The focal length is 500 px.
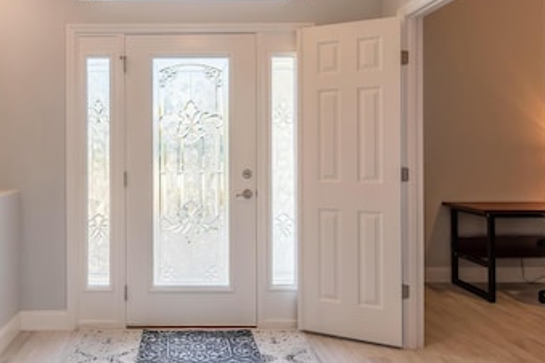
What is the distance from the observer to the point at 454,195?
500 cm

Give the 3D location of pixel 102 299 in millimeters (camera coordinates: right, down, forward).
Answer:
(-1182, 817, 3365)

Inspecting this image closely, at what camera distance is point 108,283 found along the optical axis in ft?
11.1

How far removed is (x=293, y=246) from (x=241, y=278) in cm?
42

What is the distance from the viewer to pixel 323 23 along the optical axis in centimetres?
347

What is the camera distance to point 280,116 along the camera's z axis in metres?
3.48

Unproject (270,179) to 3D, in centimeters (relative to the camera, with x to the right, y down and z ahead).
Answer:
(-3, -2, 349)

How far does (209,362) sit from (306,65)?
196 cm

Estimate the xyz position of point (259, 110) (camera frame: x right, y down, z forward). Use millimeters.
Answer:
(-100, -492, 3421)

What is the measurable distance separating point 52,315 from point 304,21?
265 cm

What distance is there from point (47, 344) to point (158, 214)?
108 cm

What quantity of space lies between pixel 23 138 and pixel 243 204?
1.57m

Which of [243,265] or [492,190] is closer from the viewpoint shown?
[243,265]

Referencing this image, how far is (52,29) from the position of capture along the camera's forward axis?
10.2 feet

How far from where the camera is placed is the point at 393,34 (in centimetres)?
316

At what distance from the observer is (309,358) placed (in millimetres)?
3108

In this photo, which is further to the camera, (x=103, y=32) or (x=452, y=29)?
(x=452, y=29)

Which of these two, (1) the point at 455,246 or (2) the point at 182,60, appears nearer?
(2) the point at 182,60

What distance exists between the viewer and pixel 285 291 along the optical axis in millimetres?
3580

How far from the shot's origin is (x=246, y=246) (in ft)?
11.5

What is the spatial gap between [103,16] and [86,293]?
190 centimetres
